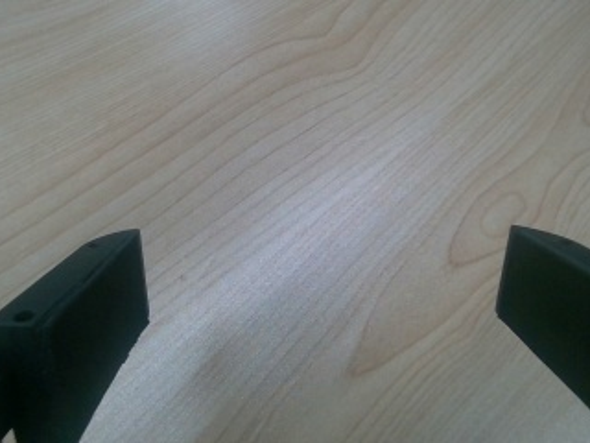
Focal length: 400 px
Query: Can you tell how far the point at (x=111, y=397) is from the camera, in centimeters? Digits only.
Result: 13.0
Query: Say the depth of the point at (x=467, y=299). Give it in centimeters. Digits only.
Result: 14.9
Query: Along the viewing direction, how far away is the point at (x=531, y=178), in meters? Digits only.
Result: 0.172
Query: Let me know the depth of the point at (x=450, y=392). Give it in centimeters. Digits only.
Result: 13.6
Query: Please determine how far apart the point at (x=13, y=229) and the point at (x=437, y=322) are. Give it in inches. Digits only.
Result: 6.5
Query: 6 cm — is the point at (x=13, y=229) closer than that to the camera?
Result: no
